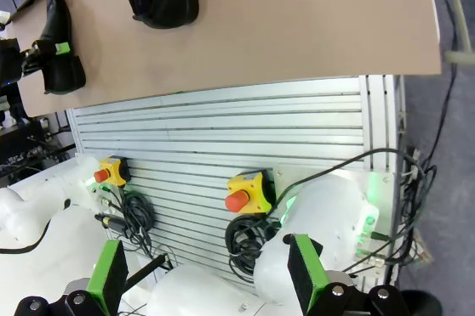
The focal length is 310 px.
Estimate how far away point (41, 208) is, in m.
0.850
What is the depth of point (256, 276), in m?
0.410
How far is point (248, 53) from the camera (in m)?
0.424
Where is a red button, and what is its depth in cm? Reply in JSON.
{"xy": [235, 201], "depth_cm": 59.7}
